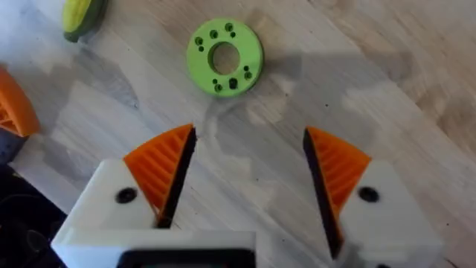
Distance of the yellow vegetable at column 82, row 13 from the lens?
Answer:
About 0.312 m
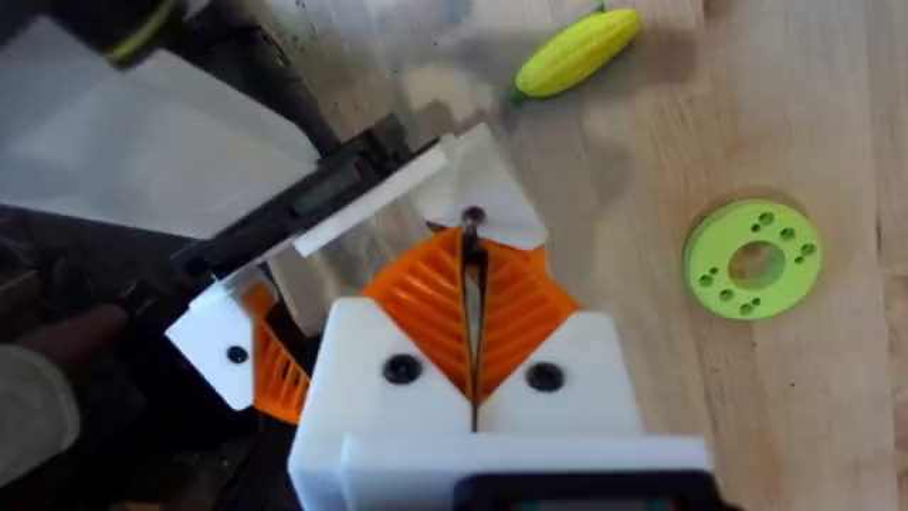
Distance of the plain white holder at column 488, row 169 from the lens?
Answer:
About 0.206 m
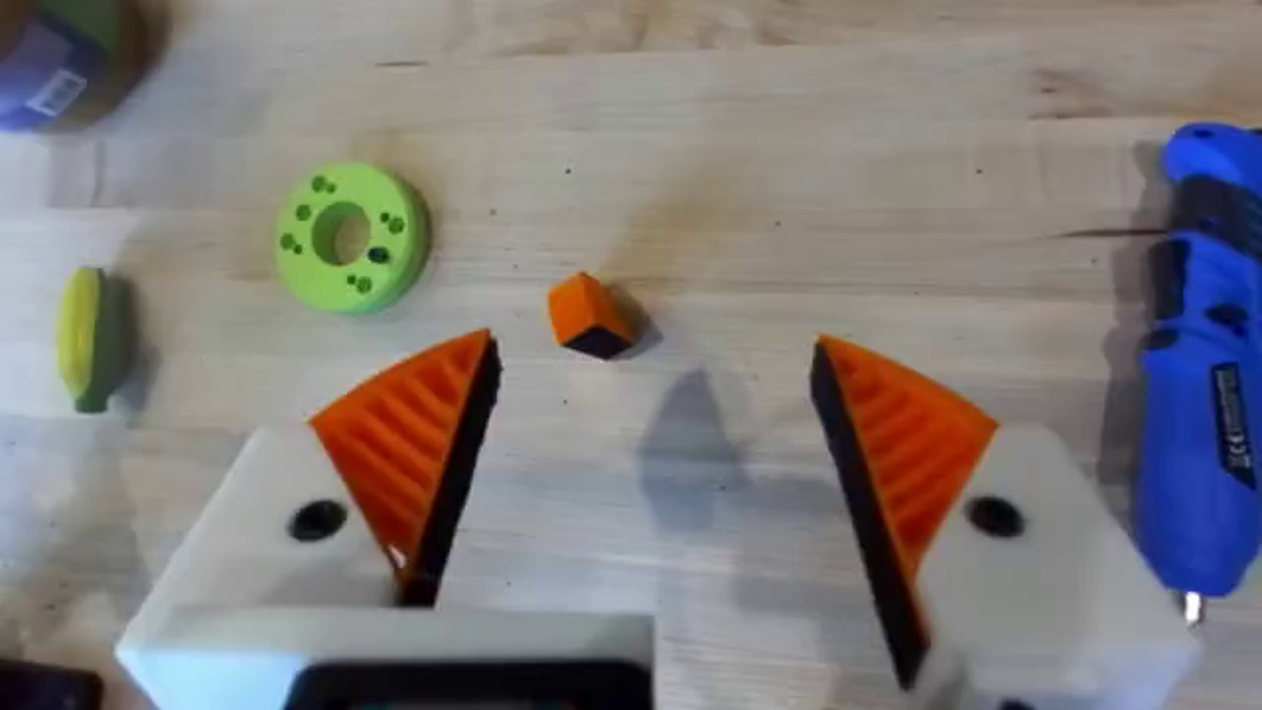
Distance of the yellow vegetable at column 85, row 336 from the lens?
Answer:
About 0.428 m
